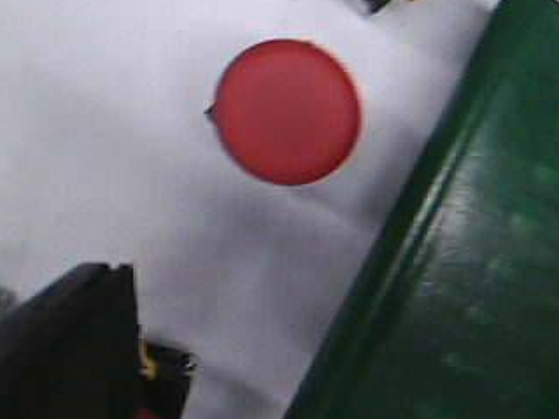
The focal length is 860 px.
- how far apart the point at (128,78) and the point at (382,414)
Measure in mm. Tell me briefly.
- Best guess: 137mm.
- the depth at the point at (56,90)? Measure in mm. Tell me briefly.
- About 290mm from the camera.
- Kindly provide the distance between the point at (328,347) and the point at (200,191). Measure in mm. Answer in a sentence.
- It comes to 81mm.
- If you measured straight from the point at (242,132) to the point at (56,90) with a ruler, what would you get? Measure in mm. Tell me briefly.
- Approximately 96mm.
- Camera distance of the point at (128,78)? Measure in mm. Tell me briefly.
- Somewhere near 291mm.
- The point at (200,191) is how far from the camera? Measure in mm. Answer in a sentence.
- It's 295mm away.
